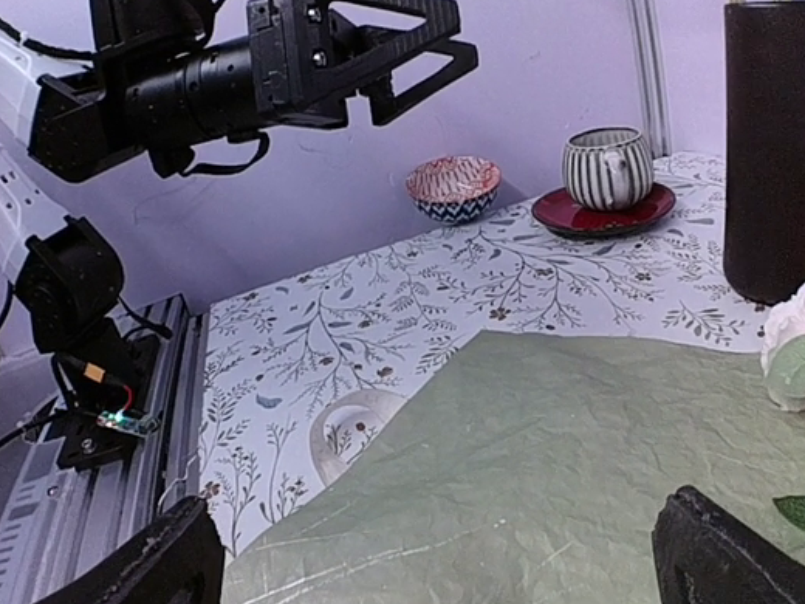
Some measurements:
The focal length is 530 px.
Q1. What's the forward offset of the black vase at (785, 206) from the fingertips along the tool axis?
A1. 228 mm

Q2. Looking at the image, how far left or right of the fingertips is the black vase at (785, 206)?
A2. 244 mm right

